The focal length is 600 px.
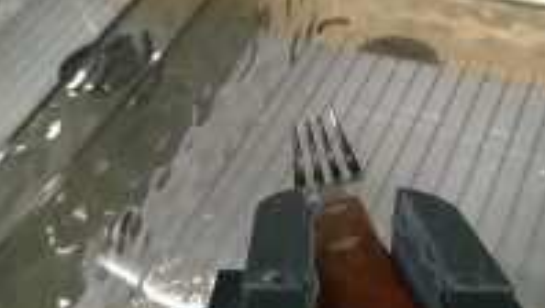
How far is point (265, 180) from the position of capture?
0.257 m

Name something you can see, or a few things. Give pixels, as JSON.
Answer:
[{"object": "fork", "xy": [328, 155]}]

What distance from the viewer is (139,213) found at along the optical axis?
0.723 feet

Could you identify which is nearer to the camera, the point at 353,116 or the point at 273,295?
the point at 273,295

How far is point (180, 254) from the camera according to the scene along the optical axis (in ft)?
0.790

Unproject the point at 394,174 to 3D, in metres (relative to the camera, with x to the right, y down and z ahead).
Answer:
(0.051, 0.009, 0.250)

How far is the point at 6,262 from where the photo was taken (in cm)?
16.7

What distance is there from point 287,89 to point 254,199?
0.065 meters

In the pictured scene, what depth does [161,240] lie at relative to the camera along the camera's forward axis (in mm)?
240

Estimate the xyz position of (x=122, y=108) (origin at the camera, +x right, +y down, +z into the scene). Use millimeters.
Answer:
(-48, -14, 196)

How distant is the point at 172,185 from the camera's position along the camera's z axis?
0.774ft

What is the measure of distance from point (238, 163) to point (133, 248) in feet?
0.211

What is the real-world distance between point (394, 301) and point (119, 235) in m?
0.146

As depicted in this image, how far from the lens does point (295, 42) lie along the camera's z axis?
0.301 m

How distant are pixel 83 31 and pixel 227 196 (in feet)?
0.501

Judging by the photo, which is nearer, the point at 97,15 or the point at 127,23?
the point at 127,23

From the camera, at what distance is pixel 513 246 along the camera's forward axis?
0.222 metres

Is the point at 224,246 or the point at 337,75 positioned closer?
the point at 224,246
